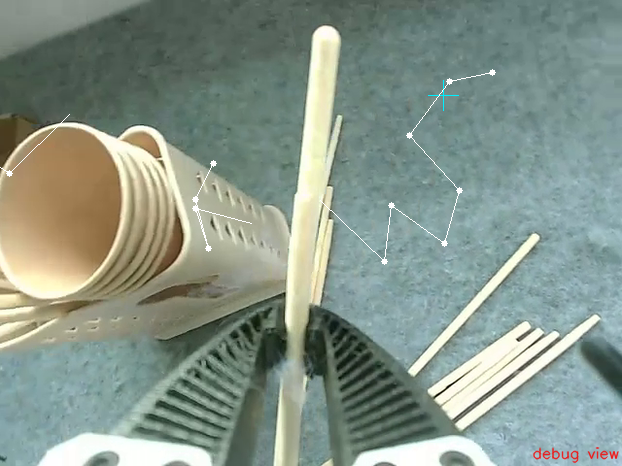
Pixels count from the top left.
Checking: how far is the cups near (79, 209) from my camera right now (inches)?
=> 8.8 inches
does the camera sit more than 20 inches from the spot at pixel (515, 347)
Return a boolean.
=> false
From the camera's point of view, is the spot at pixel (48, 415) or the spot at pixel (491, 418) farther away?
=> the spot at pixel (48, 415)
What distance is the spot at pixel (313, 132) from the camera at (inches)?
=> 4.8 inches
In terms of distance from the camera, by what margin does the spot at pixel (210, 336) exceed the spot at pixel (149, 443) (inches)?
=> 10.8 inches
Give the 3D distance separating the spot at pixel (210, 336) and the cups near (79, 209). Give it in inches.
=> 6.4 inches
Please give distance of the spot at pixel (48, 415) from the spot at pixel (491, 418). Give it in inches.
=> 14.2 inches
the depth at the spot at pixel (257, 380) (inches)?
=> 4.0 inches
